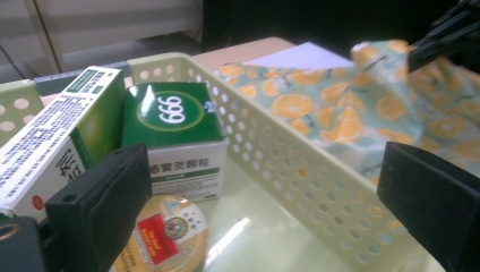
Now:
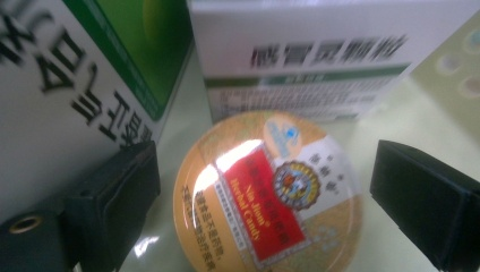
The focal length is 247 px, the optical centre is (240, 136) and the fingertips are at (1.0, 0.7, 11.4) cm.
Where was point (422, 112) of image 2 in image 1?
[254, 190]
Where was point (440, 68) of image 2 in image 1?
[255, 167]
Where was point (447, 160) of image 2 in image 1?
[265, 214]
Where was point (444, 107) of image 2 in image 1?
[263, 186]
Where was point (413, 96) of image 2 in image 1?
[249, 183]
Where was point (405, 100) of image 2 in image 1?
[245, 185]
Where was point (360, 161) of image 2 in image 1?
[219, 217]
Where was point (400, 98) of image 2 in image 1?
[241, 184]
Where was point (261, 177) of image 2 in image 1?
[158, 226]
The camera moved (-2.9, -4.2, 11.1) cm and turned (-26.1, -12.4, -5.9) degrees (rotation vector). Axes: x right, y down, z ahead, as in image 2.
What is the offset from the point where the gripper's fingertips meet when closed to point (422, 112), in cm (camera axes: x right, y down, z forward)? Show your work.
Match in image 1: (254, 190)
Lens distortion: small
Corrected for the turn = (254, 190) rotated by (26.1, 12.4, 5.9) degrees = (310, 79)
Shift in x = 310 − 422 = -112 px
Pixels from centre = 310 − 240 = 70 px
Depth = (focal length × move right − pixels from centre × move ahead) / shift = (247 × (-2.9) − 70 × 11.1) / (-112) = (-716.3 − 777) / (-112) = -1493.3 / (-112) = 13.3 cm
Right of the camera ≈ 10.0 cm
Down from the camera ≈ -1.3 cm
From the fingertips = (right, down, depth) − fingertips = (10.0, -1.3, 13.3) − (1.0, 0.7, 11.4) = (9.0, -2.0, 1.9) cm
Between the fingers? no
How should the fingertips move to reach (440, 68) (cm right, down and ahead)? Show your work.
Match in image 1: (255, 167)
Lens distortion: small
Corrected for the turn = (255, 167) rotated by (26.1, 12.4, 5.9) degrees = (316, 54)
Shift in x = 316 − 440 = -124 px
Pixels from centre = 316 − 240 = 76 px
Depth = (focal length × move right − pixels from centre × move ahead) / shift = (247 × (-2.9) − 76 × 11.1) / (-124) = (-716.3 − 843.6) / (-124) = -1559.9 / (-124) = 12.6 cm
Right of the camera ≈ 10.4 cm
Down from the camera ≈ -3.5 cm
From the fingertips = (right, down, depth) − fingertips = (10.4, -3.5, 12.6) − (1.0, 0.7, 11.4) = (9.4, -4.2, 1.2) cm
Between the fingers? no
